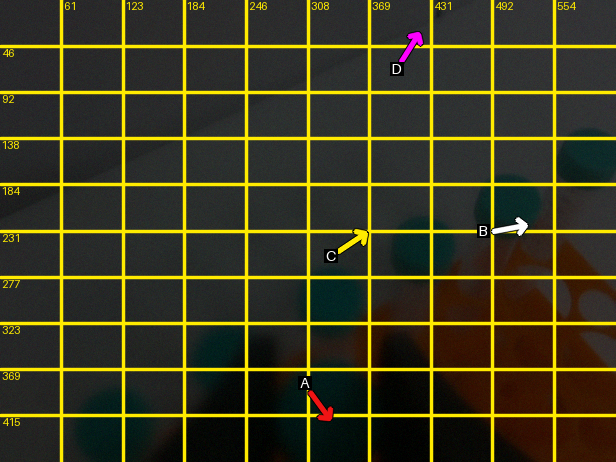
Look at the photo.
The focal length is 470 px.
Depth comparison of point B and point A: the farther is point B.
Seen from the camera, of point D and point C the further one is point D.
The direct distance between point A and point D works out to 367 mm.
